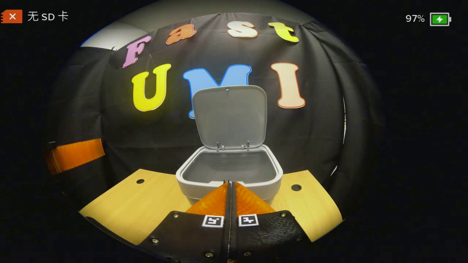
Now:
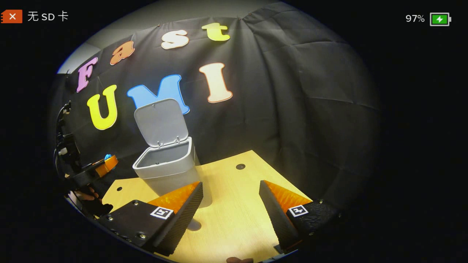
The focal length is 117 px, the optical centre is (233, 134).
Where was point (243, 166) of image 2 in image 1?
[299, 187]
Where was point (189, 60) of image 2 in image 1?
[260, 53]
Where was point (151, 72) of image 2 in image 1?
[215, 57]
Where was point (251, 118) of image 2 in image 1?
[317, 134]
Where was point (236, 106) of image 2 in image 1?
[305, 117]
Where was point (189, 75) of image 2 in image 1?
[259, 69]
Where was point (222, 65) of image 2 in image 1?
[296, 67]
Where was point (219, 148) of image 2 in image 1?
hidden
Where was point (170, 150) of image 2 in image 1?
[234, 157]
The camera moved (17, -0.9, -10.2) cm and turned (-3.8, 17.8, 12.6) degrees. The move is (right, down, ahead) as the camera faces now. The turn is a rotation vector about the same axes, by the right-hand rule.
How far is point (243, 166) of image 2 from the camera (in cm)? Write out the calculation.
In image 1: (299, 187)
Lens distortion: too large to triangulate
Depth by eye ≈ 67.7 cm
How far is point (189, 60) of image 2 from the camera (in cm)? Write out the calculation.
In image 1: (260, 53)
Lens distortion: too large to triangulate
Depth by eye ≈ 55.5 cm
